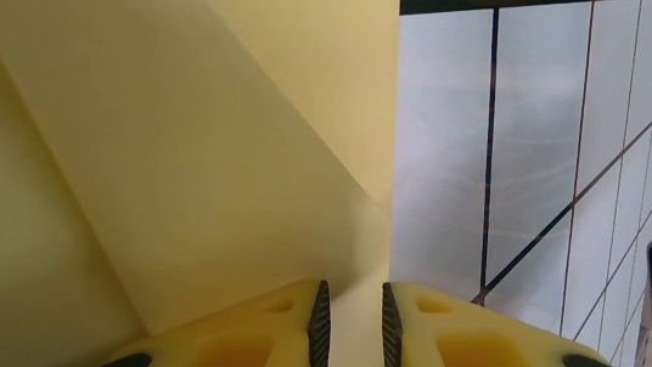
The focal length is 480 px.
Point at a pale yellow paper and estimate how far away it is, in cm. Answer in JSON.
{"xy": [217, 201], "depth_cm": 7.2}
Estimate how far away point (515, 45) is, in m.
0.16
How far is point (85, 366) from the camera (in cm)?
6.4
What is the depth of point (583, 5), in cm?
20.5
